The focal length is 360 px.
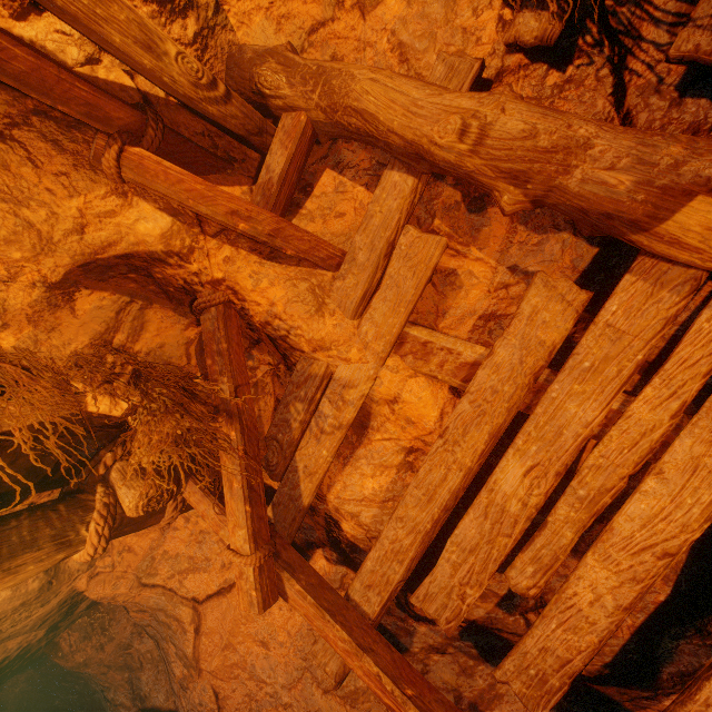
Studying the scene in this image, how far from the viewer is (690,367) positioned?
4.64 feet

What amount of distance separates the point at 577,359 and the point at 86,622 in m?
4.94

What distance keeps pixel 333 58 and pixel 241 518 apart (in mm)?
2885

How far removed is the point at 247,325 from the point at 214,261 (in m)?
0.45

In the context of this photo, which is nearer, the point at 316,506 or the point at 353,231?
the point at 353,231

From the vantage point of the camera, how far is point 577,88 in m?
1.75

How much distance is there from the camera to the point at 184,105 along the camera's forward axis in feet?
6.40

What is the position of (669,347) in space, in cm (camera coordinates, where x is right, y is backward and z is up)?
(159, -181, 4)

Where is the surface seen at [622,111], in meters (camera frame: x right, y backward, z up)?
(1.27, -1.69, 1.16)

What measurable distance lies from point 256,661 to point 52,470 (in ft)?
6.94

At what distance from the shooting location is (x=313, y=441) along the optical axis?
222 cm

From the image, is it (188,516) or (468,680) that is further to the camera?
(188,516)

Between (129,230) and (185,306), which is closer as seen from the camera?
(129,230)

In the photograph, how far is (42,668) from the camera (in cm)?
404

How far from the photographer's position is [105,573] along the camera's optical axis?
3068mm

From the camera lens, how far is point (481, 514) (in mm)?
1776

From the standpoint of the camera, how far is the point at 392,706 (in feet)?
5.90

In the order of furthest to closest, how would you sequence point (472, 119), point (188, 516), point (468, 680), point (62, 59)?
point (188, 516)
point (468, 680)
point (62, 59)
point (472, 119)

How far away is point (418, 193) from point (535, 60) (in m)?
0.83

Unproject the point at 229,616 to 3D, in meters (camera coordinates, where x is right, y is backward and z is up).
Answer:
(-1.03, -2.89, -2.12)

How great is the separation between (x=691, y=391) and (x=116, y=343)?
2.94 m

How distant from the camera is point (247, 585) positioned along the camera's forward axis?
2.02 metres

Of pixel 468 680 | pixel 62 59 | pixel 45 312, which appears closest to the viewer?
pixel 62 59
